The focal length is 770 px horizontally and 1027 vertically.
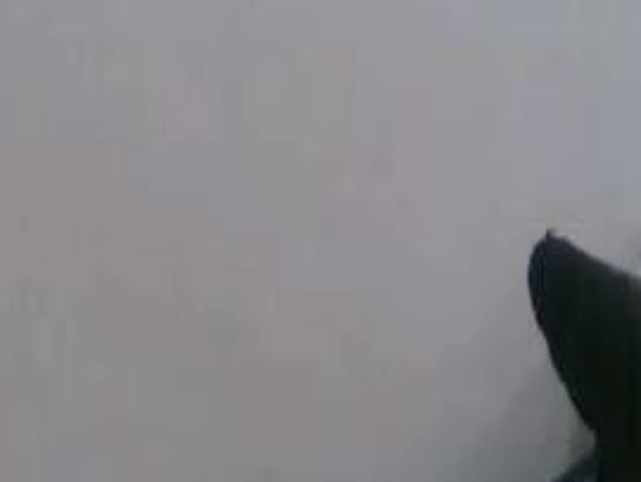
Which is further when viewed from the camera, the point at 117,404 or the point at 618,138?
the point at 618,138

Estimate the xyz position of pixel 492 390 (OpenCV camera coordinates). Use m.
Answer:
(0.087, 0.059, 0.428)

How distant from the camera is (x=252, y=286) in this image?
15.28 inches

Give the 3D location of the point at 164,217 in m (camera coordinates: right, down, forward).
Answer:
(-0.077, -0.009, 0.374)

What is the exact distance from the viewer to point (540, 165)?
1.424 feet

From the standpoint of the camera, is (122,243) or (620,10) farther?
(620,10)

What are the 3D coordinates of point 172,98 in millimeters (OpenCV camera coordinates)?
(-73, -52, 374)

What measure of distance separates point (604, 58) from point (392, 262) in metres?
0.140

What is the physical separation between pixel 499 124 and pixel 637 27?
8.6 centimetres

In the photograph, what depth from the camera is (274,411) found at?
1.287 feet

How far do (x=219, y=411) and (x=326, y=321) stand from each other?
0.212 feet

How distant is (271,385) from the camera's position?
0.392 metres

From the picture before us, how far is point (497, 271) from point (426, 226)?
43 millimetres

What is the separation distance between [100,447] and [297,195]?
137 millimetres

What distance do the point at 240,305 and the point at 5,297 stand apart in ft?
0.382

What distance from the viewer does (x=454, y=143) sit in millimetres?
419

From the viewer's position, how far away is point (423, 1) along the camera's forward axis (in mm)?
412

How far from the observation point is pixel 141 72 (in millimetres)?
369

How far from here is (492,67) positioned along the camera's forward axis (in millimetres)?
425

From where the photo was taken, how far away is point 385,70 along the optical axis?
40.7 centimetres
